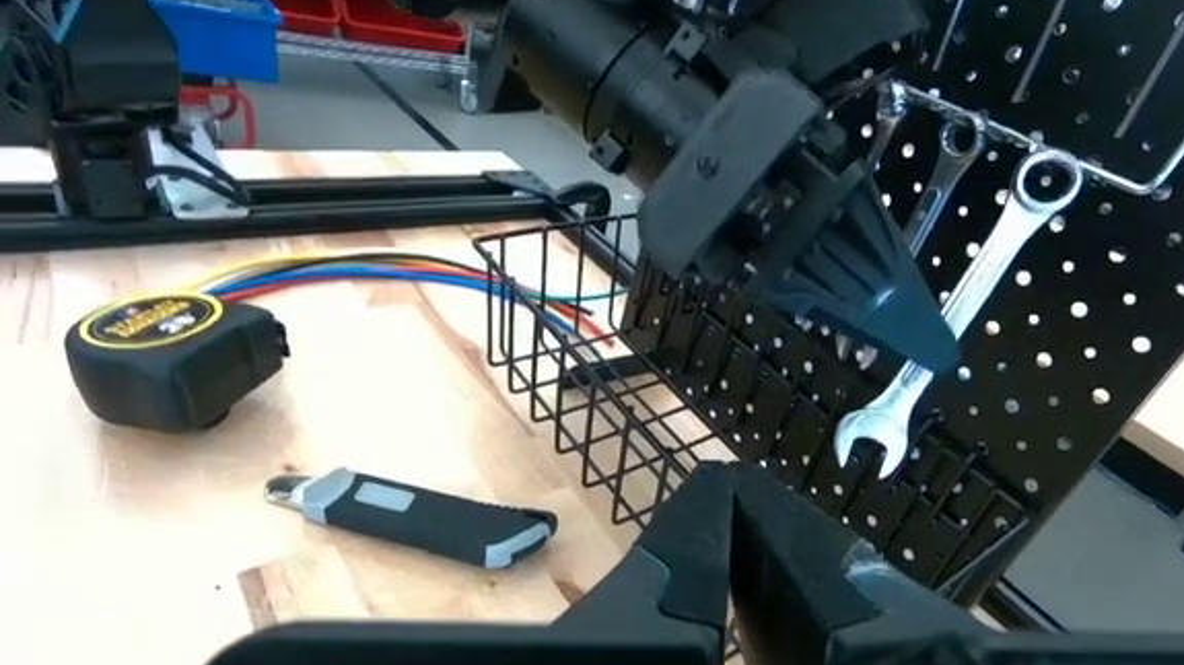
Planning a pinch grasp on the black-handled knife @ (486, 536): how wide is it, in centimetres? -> 3.0 centimeters
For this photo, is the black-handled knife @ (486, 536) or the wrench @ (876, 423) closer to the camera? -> The wrench
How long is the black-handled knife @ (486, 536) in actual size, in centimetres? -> 15.1 centimeters
